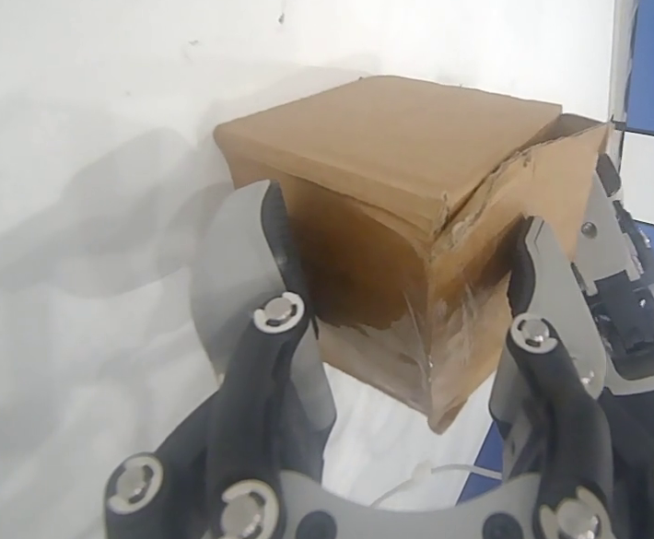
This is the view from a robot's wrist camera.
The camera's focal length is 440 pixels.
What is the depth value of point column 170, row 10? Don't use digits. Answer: Eleven centimetres.
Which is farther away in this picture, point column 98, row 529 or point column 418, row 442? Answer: Point column 418, row 442.
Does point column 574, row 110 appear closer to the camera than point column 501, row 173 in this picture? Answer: No.
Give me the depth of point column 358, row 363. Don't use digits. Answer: Fourteen centimetres.
